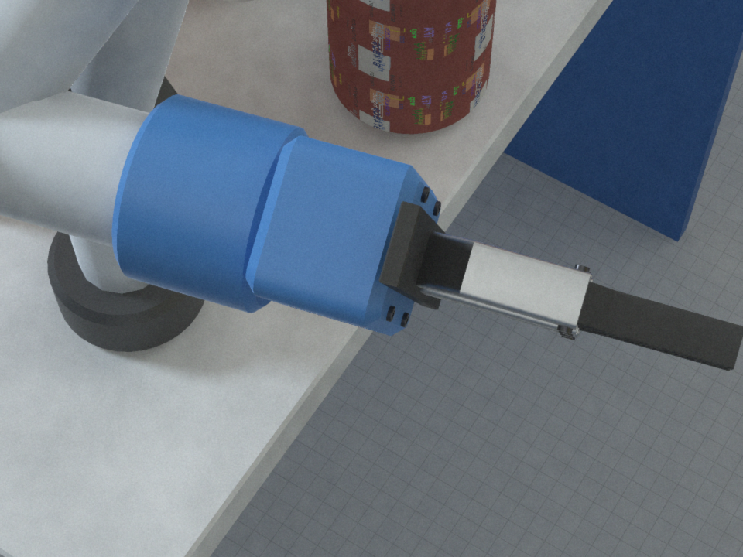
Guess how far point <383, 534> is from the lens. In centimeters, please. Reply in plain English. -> Its depth is about 150.9 cm.
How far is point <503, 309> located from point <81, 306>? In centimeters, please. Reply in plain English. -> Roughly 33.8 cm.
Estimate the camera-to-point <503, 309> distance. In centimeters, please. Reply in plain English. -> Close to 48.5 cm.
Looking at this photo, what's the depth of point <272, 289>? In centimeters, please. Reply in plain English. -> It's 47.0 cm away.
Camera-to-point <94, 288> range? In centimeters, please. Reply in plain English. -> Point <94, 288> sits about 77.6 cm away.
